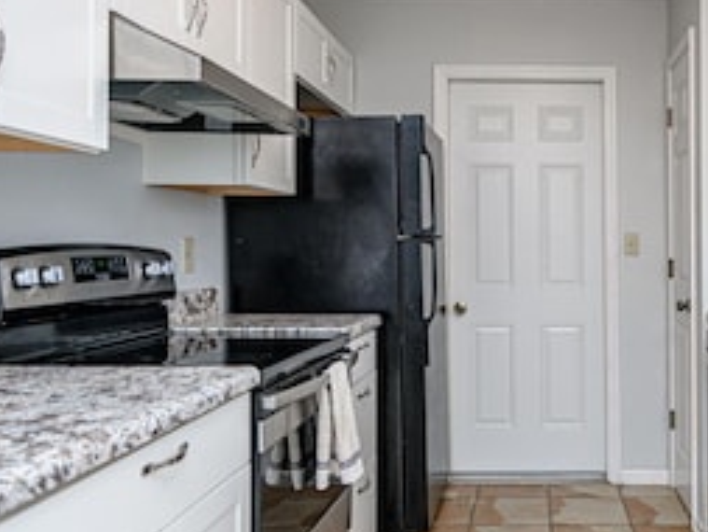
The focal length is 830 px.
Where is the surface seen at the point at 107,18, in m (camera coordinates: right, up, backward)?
(-0.51, 0.52, -1.84)

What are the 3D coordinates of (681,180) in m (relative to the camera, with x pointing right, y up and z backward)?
(1.46, 0.38, -3.58)

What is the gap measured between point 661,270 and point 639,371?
504 millimetres

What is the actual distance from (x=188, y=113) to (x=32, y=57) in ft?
2.50

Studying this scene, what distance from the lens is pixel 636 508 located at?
358cm

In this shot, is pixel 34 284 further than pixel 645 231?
No

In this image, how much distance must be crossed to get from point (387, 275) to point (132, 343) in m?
1.16

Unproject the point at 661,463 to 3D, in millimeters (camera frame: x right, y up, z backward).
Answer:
(1518, -970, -3909)

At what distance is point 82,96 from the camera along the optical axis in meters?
1.73

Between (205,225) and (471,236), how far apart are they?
4.71 ft

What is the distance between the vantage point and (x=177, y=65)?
1.90 meters

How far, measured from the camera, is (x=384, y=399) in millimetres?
3152

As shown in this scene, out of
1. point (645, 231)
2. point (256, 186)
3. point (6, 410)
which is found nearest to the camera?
point (6, 410)

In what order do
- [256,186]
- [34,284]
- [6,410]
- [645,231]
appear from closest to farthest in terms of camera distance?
[6,410]
[34,284]
[256,186]
[645,231]

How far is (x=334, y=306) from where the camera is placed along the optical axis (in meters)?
3.28

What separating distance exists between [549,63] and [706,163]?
3.68 feet

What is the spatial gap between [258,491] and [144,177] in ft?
4.43

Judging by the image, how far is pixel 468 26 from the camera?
161 inches

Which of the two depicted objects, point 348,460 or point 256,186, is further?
point 256,186

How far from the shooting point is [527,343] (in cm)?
409

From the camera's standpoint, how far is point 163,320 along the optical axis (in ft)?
8.69

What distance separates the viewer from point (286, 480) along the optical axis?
6.25ft

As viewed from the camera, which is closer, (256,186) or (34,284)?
(34,284)
